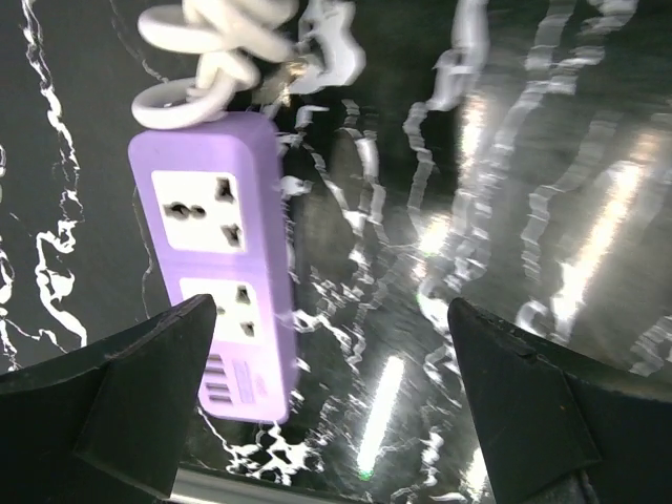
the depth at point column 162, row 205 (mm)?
159 millimeters
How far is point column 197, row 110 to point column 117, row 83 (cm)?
6.5 centimeters
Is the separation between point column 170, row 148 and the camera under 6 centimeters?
no
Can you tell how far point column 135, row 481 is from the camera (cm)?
9.2 centimeters
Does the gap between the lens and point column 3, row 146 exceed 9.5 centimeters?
yes
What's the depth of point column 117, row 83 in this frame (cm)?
17.9 centimeters
